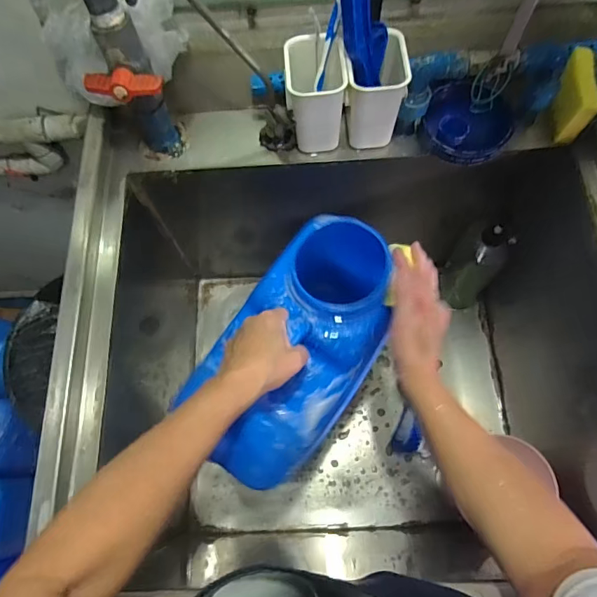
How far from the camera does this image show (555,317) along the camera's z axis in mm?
791

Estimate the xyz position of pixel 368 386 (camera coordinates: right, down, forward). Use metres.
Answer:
(0.140, 0.176, 0.867)

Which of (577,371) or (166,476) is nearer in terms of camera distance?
(166,476)

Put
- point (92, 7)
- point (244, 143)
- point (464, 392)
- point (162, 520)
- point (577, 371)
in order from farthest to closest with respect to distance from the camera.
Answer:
1. point (464, 392)
2. point (577, 371)
3. point (244, 143)
4. point (92, 7)
5. point (162, 520)

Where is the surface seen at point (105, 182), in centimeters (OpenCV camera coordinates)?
(-25.8, -15.4, 58.9)

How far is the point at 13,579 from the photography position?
0.273 meters

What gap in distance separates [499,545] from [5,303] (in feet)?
5.261

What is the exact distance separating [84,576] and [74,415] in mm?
241

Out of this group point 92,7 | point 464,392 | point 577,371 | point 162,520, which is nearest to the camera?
point 162,520

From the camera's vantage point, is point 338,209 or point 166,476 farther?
point 338,209

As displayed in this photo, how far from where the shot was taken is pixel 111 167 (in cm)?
60.5

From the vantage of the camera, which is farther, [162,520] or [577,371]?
[577,371]

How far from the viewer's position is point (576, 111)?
0.546 meters

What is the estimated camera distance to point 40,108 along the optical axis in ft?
2.395

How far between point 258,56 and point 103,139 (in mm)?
236

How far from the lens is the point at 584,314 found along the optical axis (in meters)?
0.748

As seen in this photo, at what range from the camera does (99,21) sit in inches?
18.50

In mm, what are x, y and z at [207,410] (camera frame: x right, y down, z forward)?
(-80, 98, 380)

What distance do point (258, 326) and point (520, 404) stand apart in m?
0.631

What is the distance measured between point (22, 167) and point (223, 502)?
72.6cm

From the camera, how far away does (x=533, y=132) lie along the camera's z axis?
0.626 meters

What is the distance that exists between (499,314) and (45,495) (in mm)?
813

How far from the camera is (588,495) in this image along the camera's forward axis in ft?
2.024
